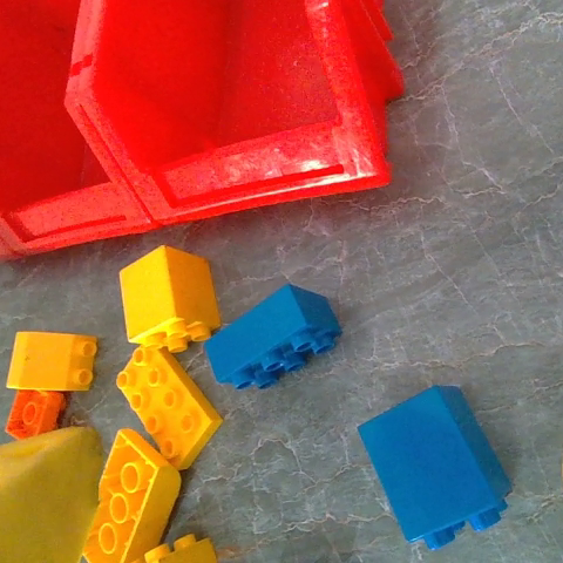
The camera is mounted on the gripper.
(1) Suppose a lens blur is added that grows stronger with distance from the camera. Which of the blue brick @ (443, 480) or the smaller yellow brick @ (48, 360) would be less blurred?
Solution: the blue brick
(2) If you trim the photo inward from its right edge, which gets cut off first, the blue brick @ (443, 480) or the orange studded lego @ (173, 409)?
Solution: the blue brick
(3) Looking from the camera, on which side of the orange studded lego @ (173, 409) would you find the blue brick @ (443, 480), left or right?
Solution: right
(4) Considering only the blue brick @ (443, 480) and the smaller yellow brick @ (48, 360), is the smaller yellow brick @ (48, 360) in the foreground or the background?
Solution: the background
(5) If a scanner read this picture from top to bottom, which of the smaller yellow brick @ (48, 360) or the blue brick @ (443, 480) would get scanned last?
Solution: the blue brick
